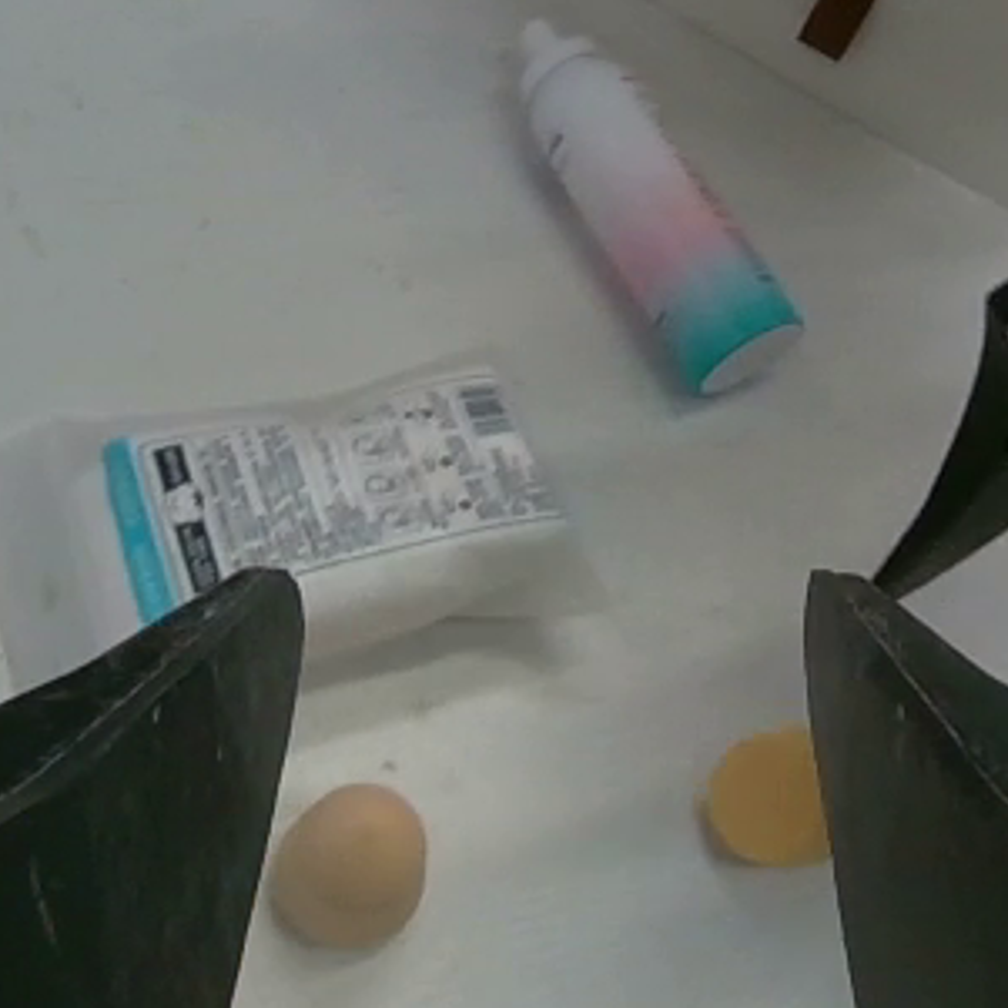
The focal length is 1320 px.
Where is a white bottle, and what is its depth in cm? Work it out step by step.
Position in the image: (648, 216)
Edges: (537, 21), (753, 376)
Apparent size = √((753 − 537)² + (376 − 21)²) = 416 px
Actual size ≈ 15.8 cm
Distance = focal length × actual size / apparent size = 1320 × 15.8 / 416 = 50.1 cm
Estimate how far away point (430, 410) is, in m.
0.39
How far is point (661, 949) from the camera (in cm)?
37.6
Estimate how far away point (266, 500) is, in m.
0.35
